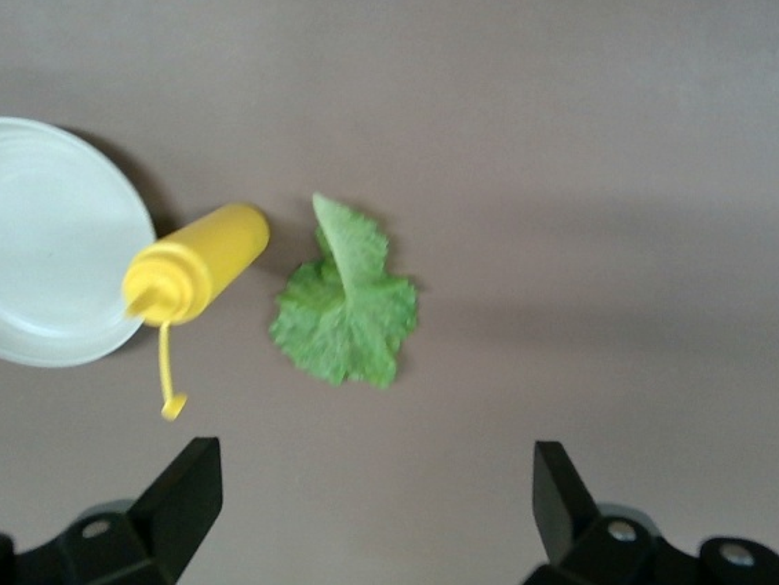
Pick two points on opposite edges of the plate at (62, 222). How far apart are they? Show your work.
Actual size ≈ 19.2 cm
Edges: (63, 131), (63, 366)
Size in the image = 366 - 131 = 235 px
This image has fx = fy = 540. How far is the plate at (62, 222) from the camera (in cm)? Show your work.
Depth = focal length · actual size / size in the image = 540 · 19.2 / 235 = 44.1 cm
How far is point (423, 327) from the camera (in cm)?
45.5
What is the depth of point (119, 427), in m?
0.484
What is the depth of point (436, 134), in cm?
41.0
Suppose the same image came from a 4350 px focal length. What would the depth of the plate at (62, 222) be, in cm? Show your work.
Depth = focal length · actual size / size in the image = 4350 · 19.2 / 235 = 355.4 cm
